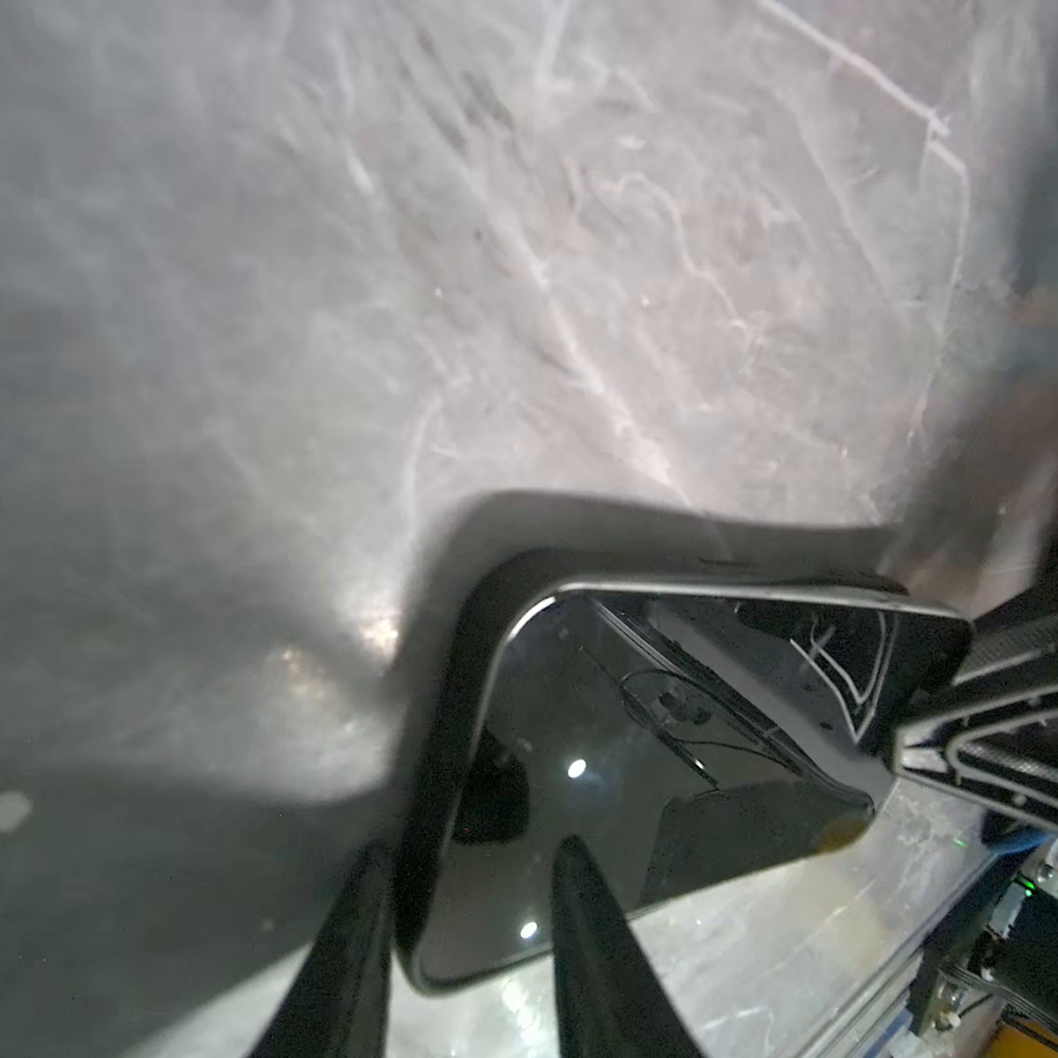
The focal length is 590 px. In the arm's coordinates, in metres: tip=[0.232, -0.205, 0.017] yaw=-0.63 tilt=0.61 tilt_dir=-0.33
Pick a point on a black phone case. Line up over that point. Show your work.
Black phone case: pixel (445, 696)
Spot straight below the gripper: (475, 877)
Gap right in the picture ≈ -0.001 m
Gap up in the picture ≈ 0.027 m
Picture right, in the arm's axes = (cos(yaw), sin(yaw)) = (cos(-0.63), sin(-0.63)) = (0.808, -0.589)
Picture up, in the arm's axes = (-sin(yaw), cos(yaw)) = (0.589, 0.808)
Move = gap right × picture right + gap up × picture up = -0.001 × (0.808, -0.589) + 0.027 × (0.589, 0.808) = (0.015, 0.022) m
Target = tip + move = (0.232, -0.205) + (0.015, 0.022) = (0.247, -0.183) m
Distance to move = √(0.015² + 0.022²) = 0.027 m
Lined up before moving (within 0.02 m)? 0.027 ≥ 0.02, so no
